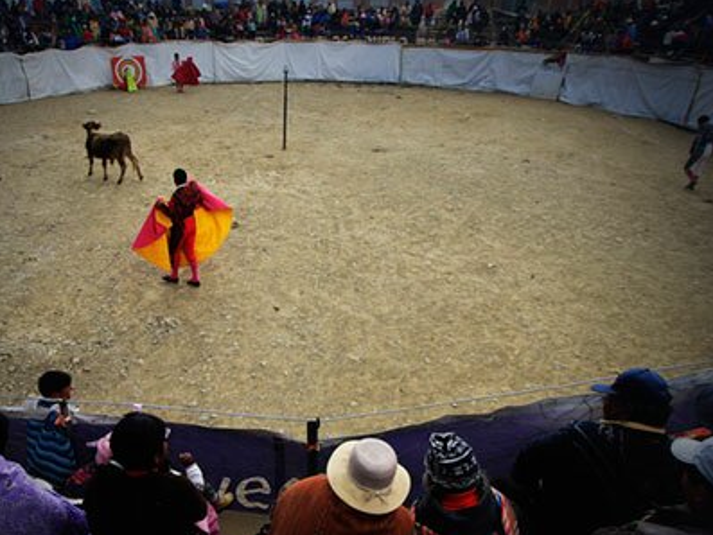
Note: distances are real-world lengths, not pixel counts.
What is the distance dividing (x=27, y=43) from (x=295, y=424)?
22395mm

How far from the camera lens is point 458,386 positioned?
5.78m

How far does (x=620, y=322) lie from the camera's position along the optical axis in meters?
7.15

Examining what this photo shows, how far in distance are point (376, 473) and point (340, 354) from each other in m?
3.88

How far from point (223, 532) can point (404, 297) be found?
452cm

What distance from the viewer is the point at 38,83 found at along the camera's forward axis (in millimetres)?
18486

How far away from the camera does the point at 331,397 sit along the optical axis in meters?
5.48

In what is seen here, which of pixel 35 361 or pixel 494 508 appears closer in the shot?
pixel 494 508

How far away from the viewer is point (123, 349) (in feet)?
19.6

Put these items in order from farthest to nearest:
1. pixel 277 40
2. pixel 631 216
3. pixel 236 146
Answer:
pixel 277 40, pixel 236 146, pixel 631 216

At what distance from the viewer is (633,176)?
1296 cm

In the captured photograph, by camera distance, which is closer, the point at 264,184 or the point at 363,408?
the point at 363,408

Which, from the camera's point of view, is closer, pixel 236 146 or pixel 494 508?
pixel 494 508

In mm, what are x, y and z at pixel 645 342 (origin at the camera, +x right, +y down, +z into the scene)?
(3480, 924, 6761)

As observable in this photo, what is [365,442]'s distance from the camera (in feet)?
7.94

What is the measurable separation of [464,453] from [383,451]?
38 cm

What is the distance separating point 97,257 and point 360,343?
14.8 feet

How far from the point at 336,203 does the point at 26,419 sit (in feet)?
25.4

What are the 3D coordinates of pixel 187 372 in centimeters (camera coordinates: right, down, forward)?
(-189, 117, 570)

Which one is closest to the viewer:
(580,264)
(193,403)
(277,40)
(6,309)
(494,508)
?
(494,508)

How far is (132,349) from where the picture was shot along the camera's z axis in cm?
599

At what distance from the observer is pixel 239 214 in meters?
9.72

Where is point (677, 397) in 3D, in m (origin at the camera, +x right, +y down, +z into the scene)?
(2.18, 0.90, 3.81)
